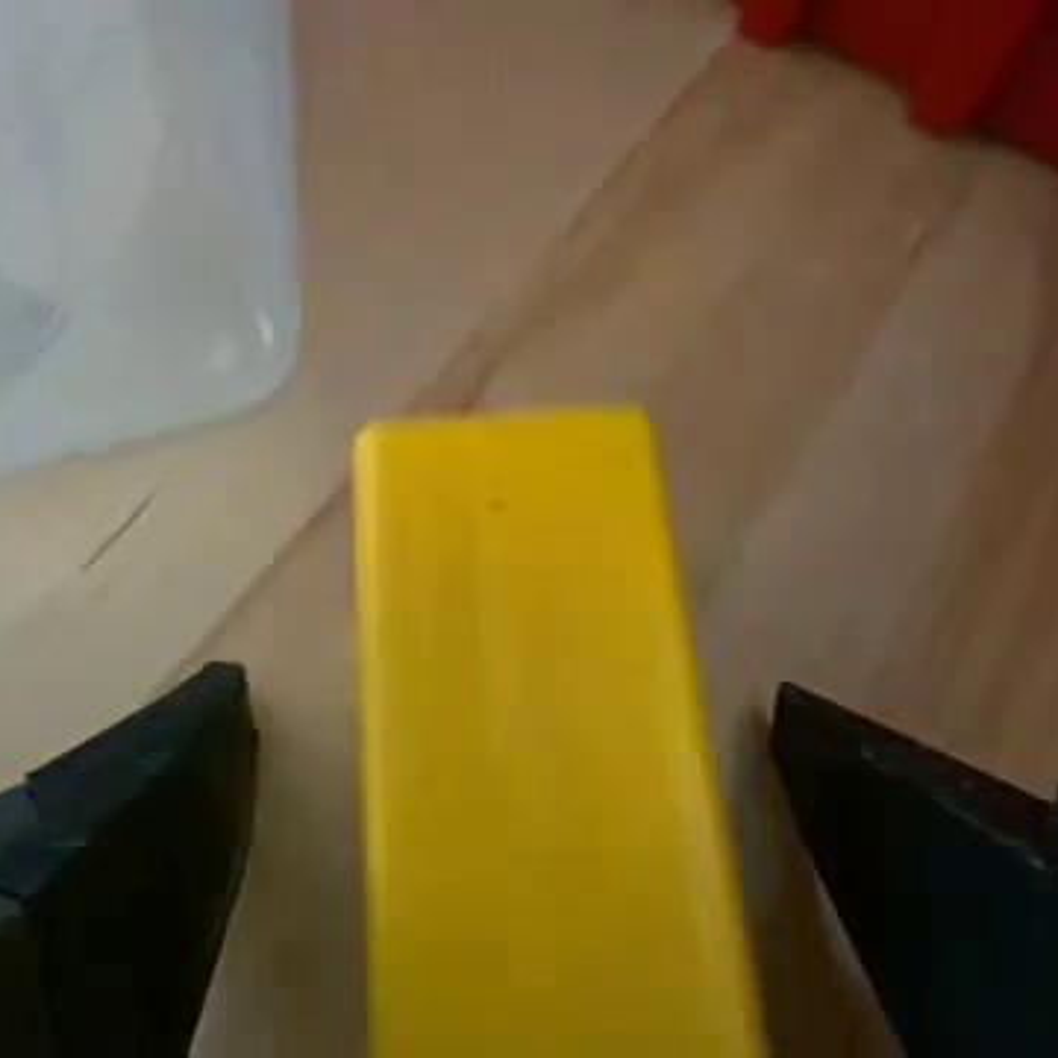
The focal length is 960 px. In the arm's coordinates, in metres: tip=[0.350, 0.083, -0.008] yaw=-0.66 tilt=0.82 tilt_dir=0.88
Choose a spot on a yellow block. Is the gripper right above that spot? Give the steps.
Yellow block: at (548, 733)
Spot straight below the gripper: (511, 703)
Offset right in the picture ~ 0.000 m
Offset up in the picture ~ -0.011 m
Picture right, in the arm's axes = (cos(yaw), sin(yaw)) = (cos(-0.66), sin(-0.66)) = (0.790, -0.613)
Picture up, in the arm's axes = (-sin(yaw), cos(yaw)) = (0.613, 0.790)
Move = offset right * picture right + offset up * picture up = 0.000 * (0.790, -0.613) + (-0.011) * (0.613, 0.790) = (-0.007, -0.009) m
New position = tip + move = (0.350, 0.083) + (-0.007, -0.009) = (0.343, 0.074) m
Length of the move = sqrt((-0.007)**2 + (-0.009)**2) = 0.011 m
Lined up (within 0.02 m)? 0.011 < 0.02, so yes
